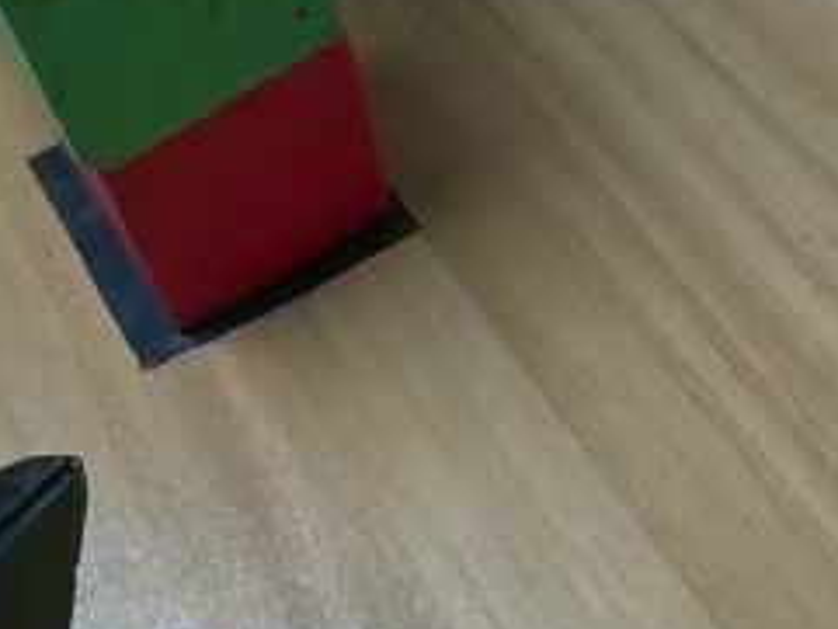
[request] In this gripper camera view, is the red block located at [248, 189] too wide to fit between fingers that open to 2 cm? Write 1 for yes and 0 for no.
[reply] 1
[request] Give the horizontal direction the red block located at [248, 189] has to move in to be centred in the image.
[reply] right
